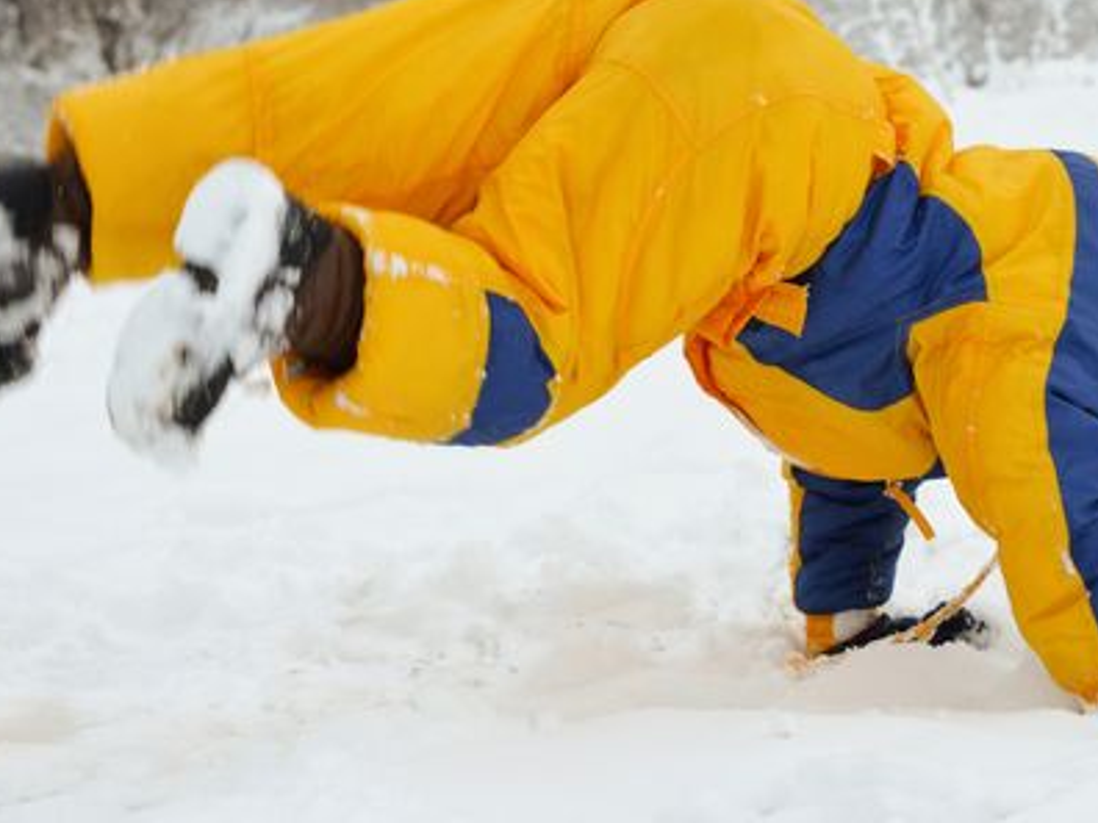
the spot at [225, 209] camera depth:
1.64 m
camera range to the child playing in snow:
1.86 m
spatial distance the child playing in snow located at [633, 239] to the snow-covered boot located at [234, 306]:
0.38 m
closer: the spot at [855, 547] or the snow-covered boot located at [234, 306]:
The snow-covered boot located at [234, 306]
